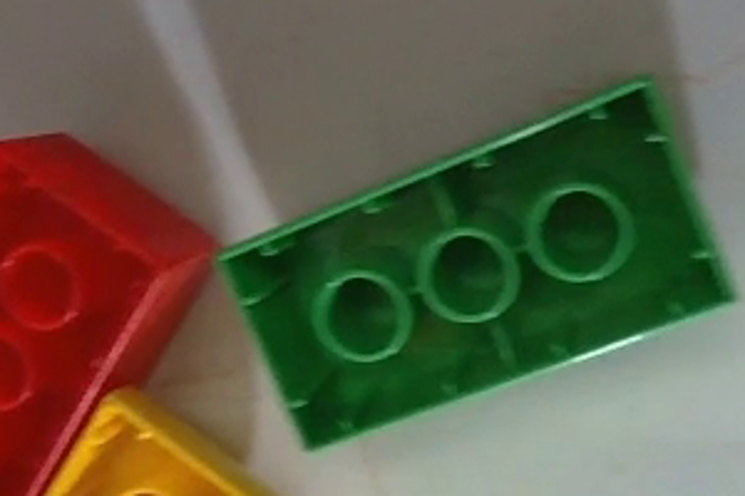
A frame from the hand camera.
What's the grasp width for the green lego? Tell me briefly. About 3.1 cm.
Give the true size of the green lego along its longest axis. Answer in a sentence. I make the green lego about 6.2 cm.
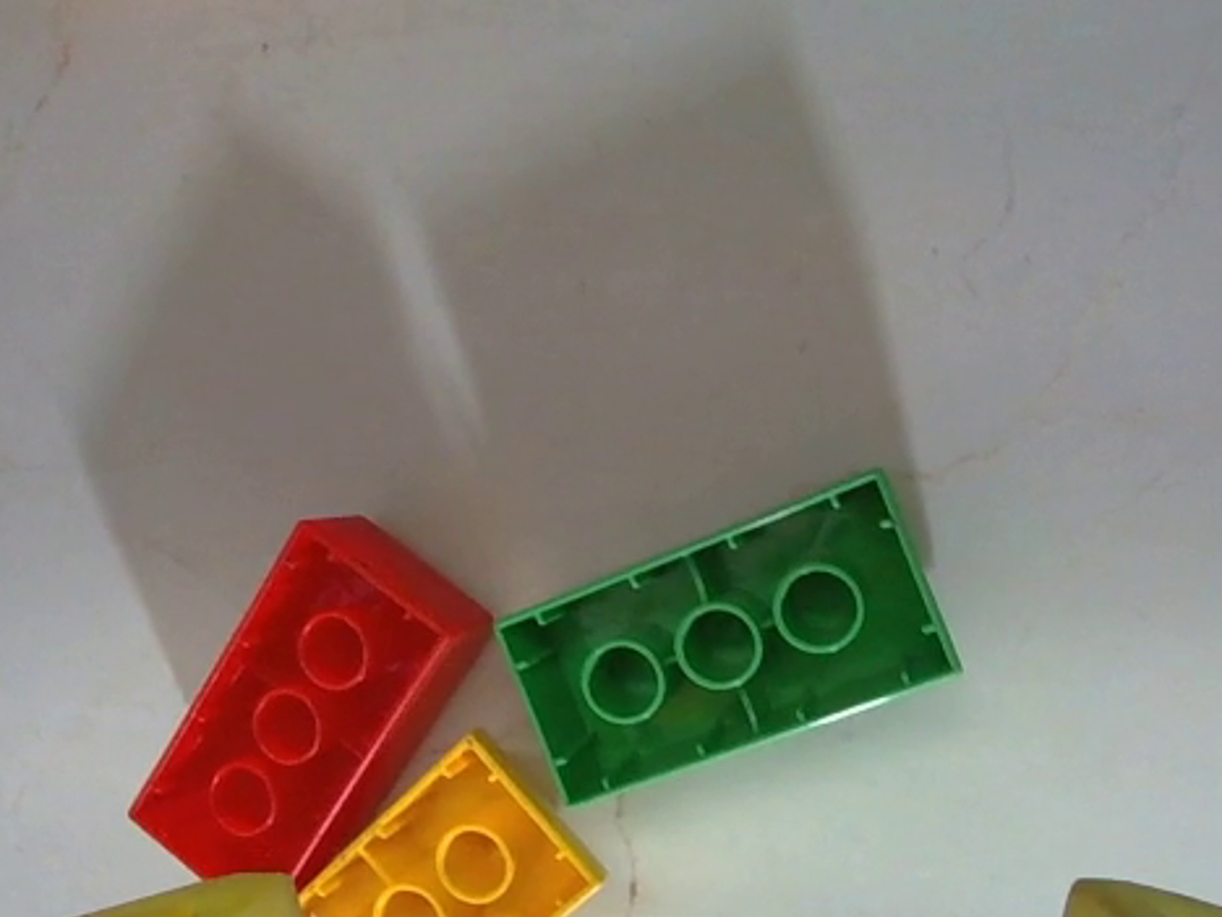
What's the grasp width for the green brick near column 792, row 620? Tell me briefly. About 3.1 cm.
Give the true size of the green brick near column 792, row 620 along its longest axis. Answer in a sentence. I make the green brick near column 792, row 620 about 6.2 cm.
